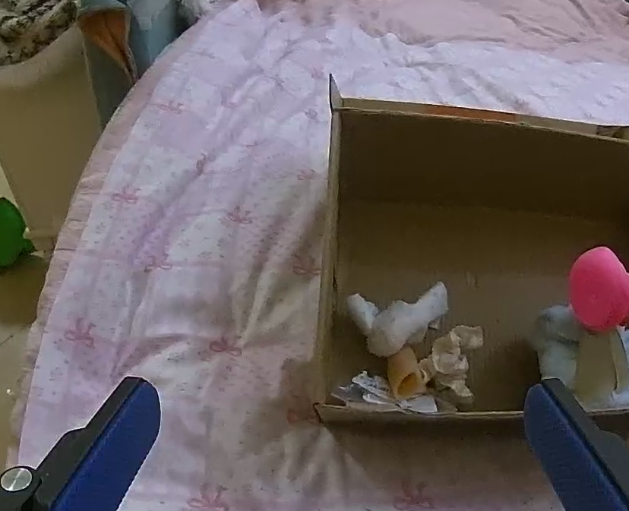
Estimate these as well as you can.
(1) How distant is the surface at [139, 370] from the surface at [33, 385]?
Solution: ~8.7 centimetres
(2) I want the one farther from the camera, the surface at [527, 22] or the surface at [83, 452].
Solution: That's the surface at [527, 22].
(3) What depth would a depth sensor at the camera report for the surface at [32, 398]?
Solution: The surface at [32, 398] sits about 29.2 centimetres away.
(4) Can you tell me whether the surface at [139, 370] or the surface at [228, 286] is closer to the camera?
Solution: It's the surface at [139, 370].
